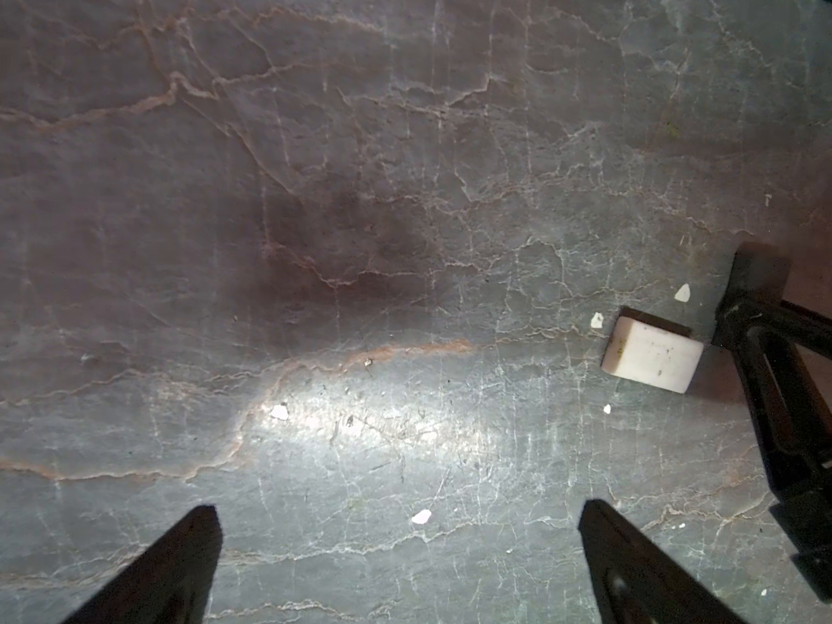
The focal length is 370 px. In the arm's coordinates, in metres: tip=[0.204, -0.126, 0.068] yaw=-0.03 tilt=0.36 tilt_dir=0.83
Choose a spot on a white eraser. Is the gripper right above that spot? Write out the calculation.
White eraser: at (650, 356)
Going straight down, the gripper lands at: (364, 413)
Offset right in the image ≈ 0.130 m
Offset up in the image ≈ 0.016 m
Image right, in the arm's axes = (cos(yaw), sin(yaw)) = (cos(-0.03), sin(-0.03)) = (1.000, -0.030)
Image up, in the arm's axes = (-sin(yaw), cos(yaw)) = (0.030, 1.000)
Move = offset right × image right + offset up × image up = 0.130 × (1.000, -0.030) + 0.016 × (0.030, 1.000) = (0.130, 0.012) m
Goal = tip + move = (0.204, -0.126) + (0.130, 0.012) = (0.334, -0.114) m
Distance to move = √(0.130² + 0.012²) = 0.131 m
Lined up (within 0.02 m)? 0.131 ≥ 0.02, so no
